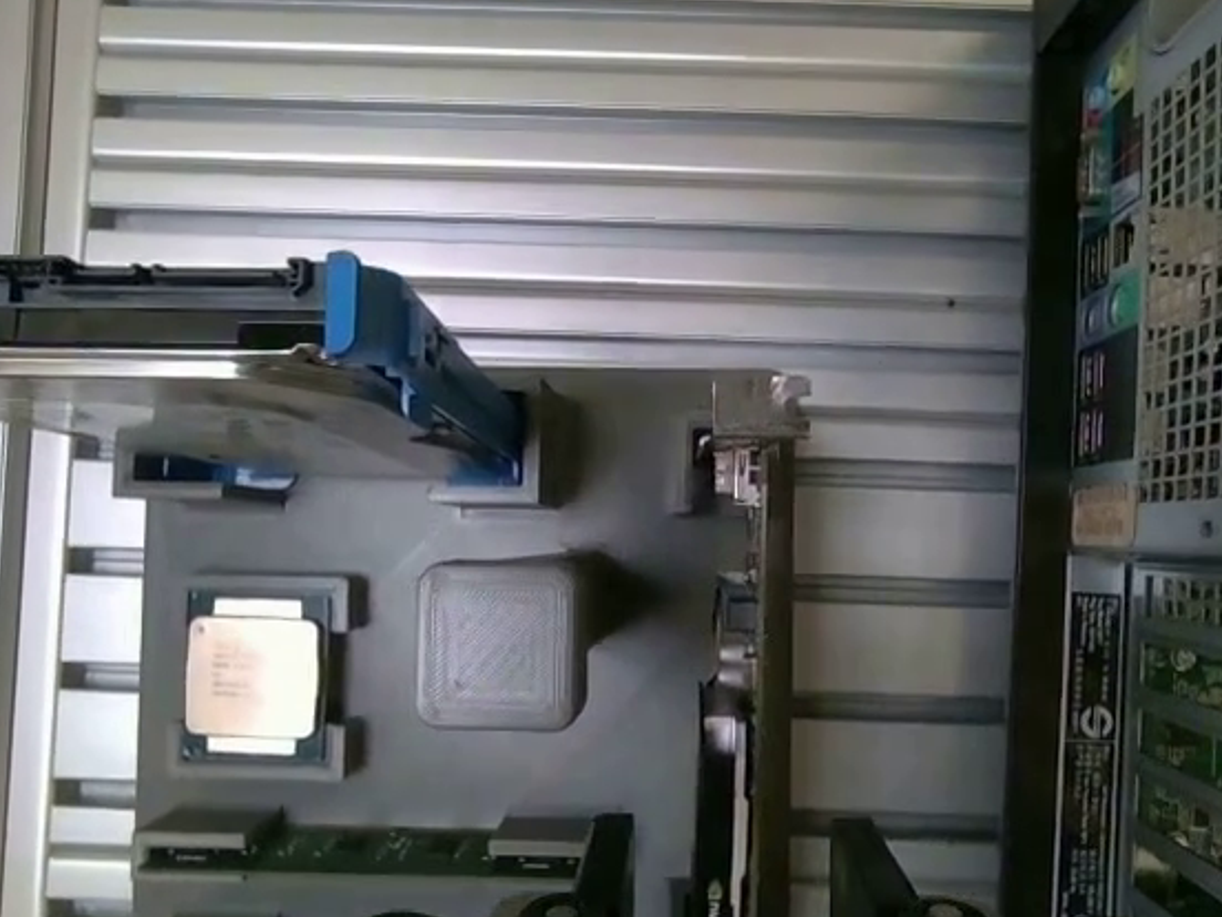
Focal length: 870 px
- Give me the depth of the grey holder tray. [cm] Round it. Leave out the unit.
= 29
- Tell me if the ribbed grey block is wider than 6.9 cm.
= no
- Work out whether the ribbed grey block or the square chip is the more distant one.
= square chip
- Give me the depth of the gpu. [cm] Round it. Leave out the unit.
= 22
